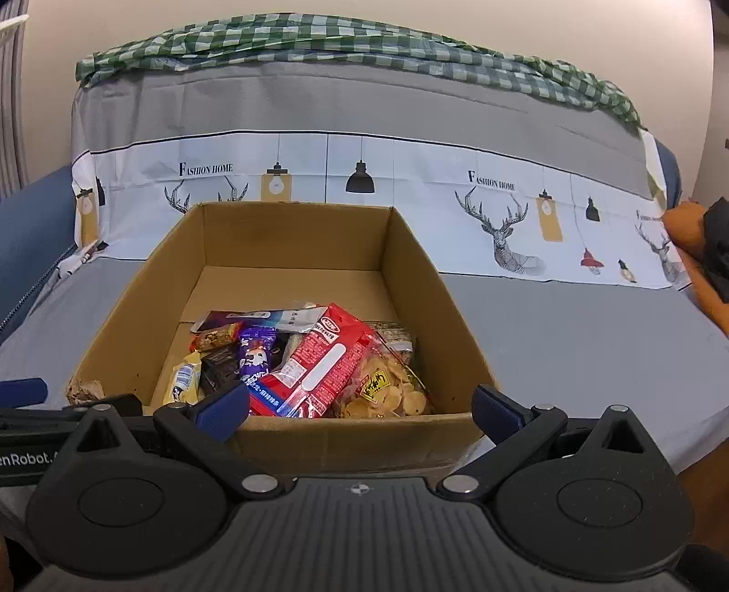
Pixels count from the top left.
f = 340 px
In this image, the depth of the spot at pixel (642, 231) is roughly 75cm.
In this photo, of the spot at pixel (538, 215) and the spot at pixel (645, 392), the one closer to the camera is the spot at pixel (645, 392).
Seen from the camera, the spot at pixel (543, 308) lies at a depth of 53cm.
